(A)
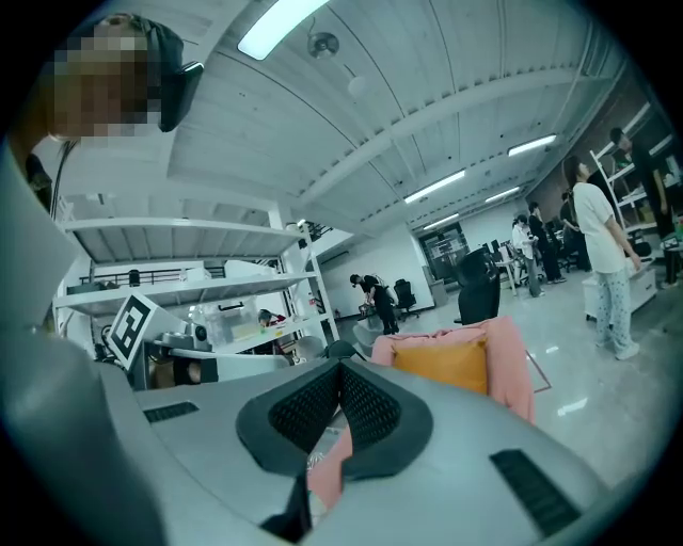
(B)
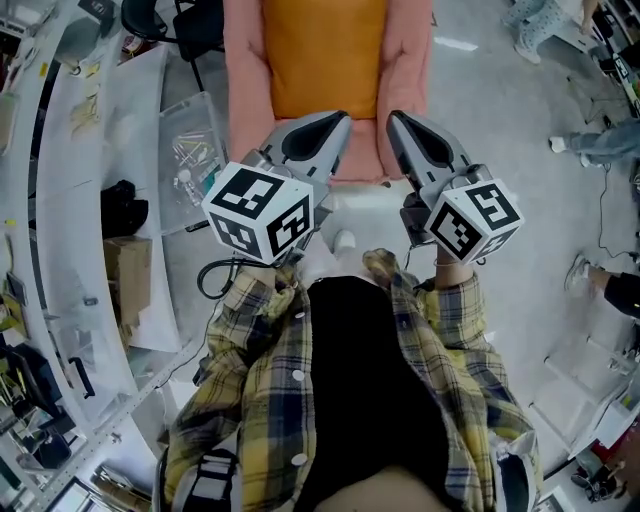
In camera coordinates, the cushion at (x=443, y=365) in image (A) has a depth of 1.5 feet.
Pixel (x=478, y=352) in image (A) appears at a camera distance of 1.4 feet.
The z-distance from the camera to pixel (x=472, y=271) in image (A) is 2.4 feet.
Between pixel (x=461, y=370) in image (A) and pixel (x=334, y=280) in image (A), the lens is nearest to pixel (x=461, y=370) in image (A).
